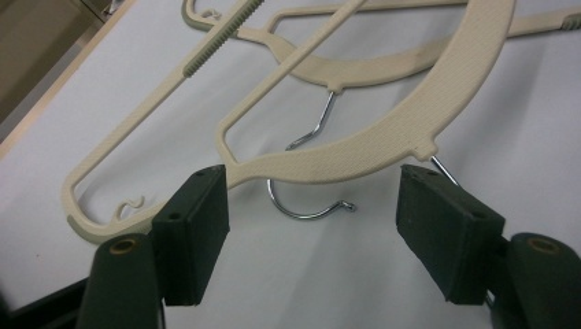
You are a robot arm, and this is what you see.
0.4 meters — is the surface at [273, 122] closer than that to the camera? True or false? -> true
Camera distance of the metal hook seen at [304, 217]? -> about 0.152 meters
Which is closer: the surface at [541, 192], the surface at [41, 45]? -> the surface at [541, 192]
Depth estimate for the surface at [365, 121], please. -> about 0.165 meters
